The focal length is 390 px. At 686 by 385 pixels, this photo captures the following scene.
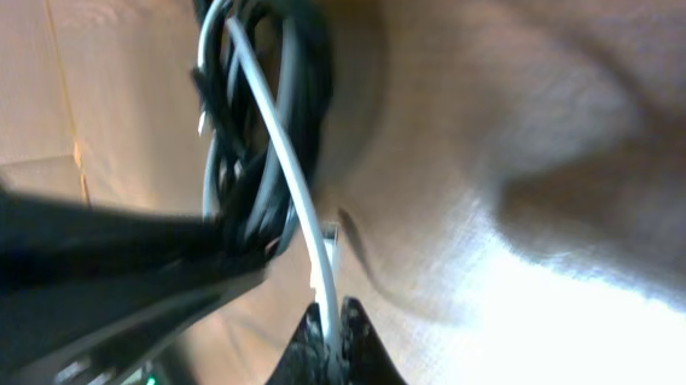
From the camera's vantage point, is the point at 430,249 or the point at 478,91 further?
the point at 430,249

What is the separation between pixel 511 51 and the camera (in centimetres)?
9.4

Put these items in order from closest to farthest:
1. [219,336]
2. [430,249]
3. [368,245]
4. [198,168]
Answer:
[430,249], [368,245], [198,168], [219,336]

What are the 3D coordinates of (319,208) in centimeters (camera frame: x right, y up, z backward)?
(-1.0, -0.7, -16.8)

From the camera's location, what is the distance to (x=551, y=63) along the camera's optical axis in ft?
0.289

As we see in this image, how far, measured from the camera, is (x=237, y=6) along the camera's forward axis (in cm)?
16.4

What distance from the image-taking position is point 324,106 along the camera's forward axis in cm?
14.4

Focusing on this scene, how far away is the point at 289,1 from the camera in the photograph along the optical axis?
0.139m

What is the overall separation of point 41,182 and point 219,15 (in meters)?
0.817

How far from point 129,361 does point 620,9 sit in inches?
6.09

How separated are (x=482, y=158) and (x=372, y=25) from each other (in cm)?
5.5

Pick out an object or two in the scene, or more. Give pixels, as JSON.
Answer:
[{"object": "white cable", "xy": [291, 179]}]

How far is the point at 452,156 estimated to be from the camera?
4.43 inches

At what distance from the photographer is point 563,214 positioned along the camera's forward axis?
0.304 ft

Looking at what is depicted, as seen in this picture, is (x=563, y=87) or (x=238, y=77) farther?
(x=238, y=77)

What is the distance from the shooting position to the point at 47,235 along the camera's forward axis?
0.103 metres

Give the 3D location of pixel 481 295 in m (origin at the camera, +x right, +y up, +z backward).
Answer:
(0.040, -0.030, -0.115)

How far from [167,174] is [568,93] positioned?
316mm
